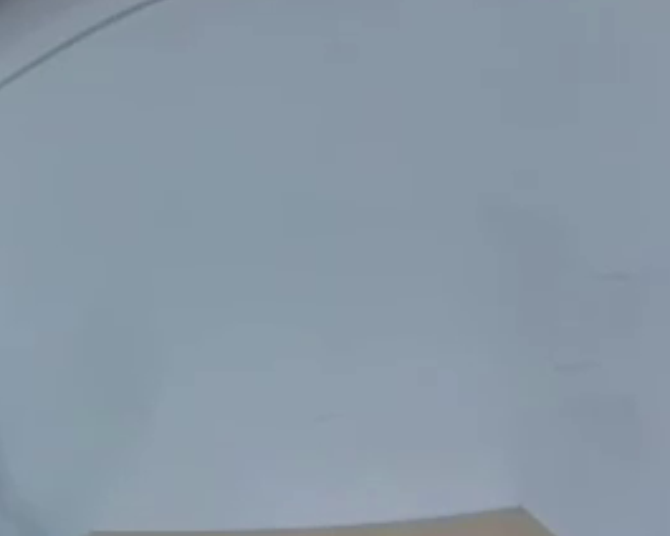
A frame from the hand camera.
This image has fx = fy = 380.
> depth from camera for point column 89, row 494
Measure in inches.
29.2
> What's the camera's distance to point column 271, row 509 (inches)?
29.9
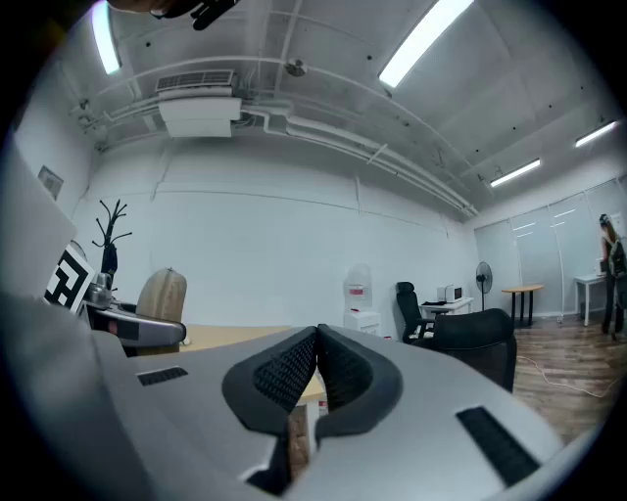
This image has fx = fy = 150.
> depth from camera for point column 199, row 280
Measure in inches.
51.4
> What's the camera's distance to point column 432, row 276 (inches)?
90.4
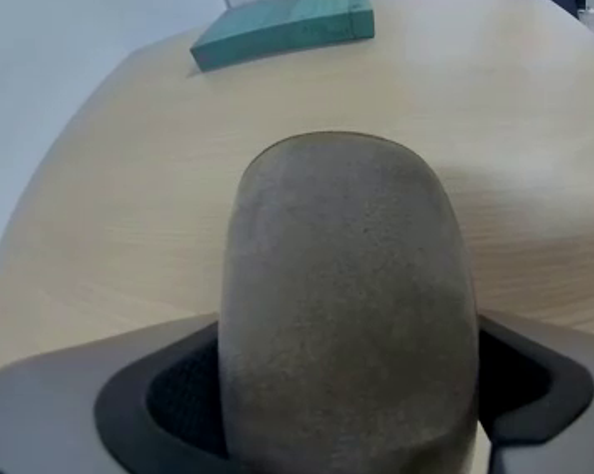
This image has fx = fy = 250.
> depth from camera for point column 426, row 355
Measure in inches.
2.4
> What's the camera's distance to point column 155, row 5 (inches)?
22.9
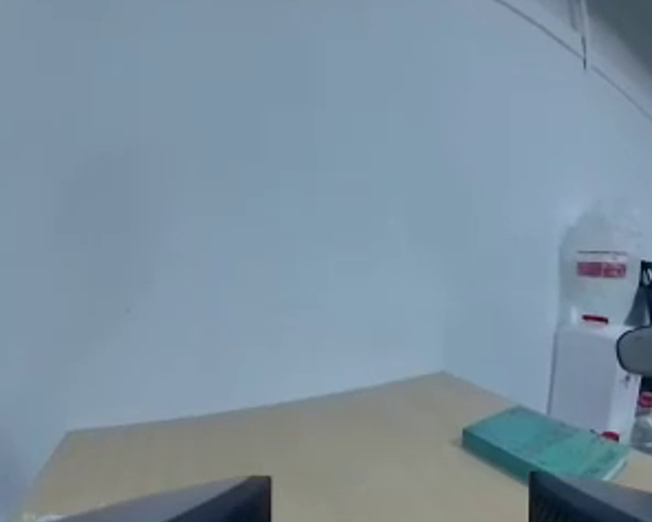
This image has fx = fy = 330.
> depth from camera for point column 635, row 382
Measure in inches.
38.4
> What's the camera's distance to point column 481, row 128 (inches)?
41.5
